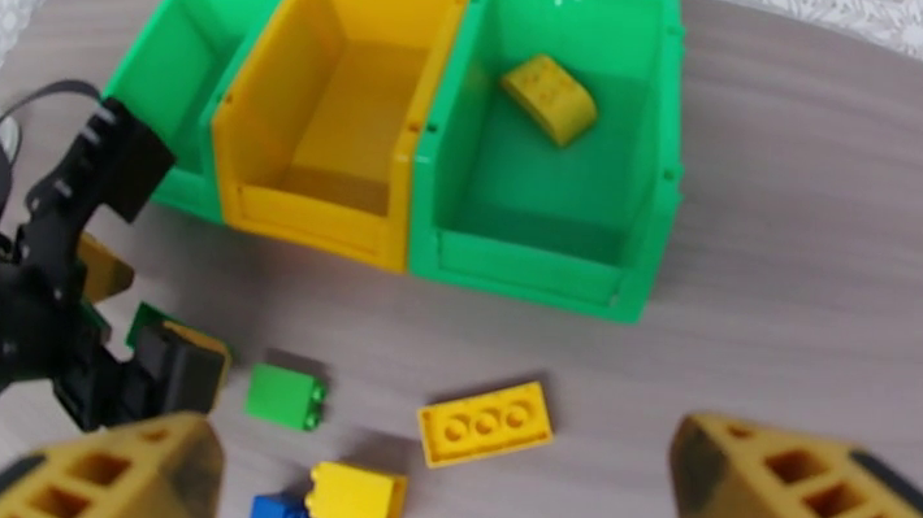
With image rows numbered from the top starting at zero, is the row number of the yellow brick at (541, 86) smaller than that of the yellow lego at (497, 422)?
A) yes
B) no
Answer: A) yes
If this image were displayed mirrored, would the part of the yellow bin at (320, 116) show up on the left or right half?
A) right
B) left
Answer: A) right
